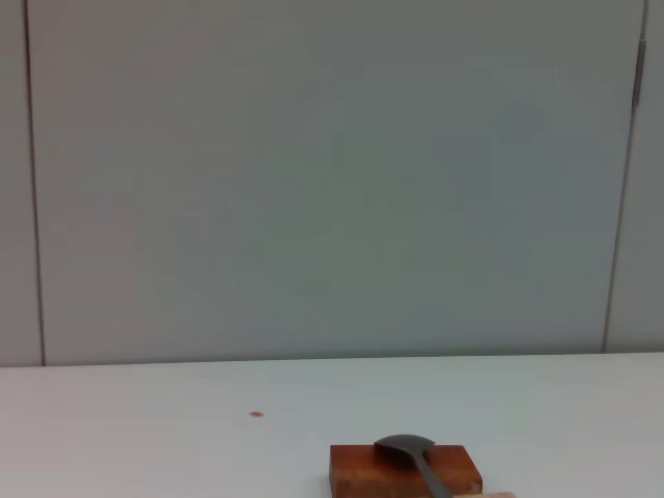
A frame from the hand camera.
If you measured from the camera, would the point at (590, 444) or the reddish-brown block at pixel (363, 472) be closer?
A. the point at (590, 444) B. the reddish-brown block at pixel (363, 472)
B
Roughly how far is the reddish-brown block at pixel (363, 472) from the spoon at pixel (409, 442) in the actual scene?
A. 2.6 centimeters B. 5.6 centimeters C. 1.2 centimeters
A
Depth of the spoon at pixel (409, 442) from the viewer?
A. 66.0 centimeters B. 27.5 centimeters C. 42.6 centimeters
B
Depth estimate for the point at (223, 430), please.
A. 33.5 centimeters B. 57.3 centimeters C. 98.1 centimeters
A
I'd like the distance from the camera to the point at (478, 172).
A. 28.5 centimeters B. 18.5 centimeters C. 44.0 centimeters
C
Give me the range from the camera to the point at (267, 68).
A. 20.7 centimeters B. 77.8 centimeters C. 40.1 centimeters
C
